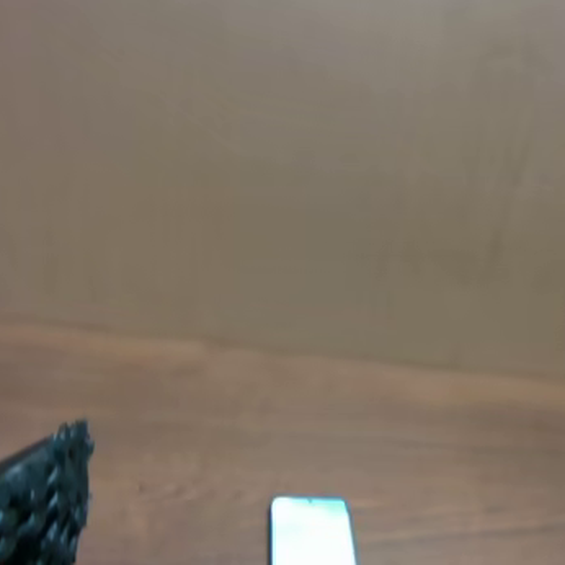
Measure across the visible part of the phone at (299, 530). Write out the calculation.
True size ≈ 7.2 cm
Edges: (271, 530), (350, 530)
Size in the image = 350 − 271 = 79 px
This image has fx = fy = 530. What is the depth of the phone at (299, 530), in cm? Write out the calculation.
Distance = focal length × true size ÷ size in the image = 530 × 7.2 ÷ 79 = 48.3 cm
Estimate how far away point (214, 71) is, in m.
0.606
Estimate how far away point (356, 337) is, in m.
0.759
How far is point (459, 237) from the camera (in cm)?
71.5
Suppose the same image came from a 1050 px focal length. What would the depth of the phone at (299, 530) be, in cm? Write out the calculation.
Distance = focal length × true size ÷ size in the image = 1050 × 7.2 ÷ 79 = 95.7 cm
